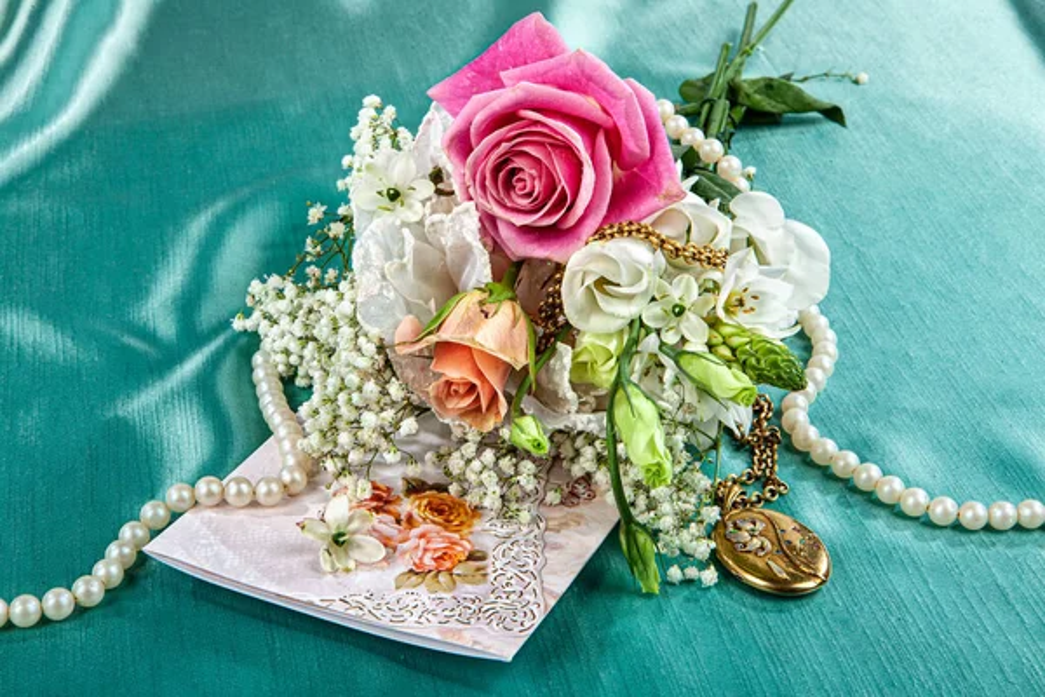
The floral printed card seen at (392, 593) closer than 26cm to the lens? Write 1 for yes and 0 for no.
0
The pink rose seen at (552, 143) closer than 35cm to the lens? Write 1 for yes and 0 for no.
0
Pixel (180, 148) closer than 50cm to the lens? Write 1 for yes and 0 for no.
0
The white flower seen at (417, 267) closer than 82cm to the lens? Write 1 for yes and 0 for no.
1
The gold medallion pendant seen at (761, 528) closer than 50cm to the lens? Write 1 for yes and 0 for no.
0
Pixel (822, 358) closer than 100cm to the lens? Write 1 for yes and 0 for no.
1
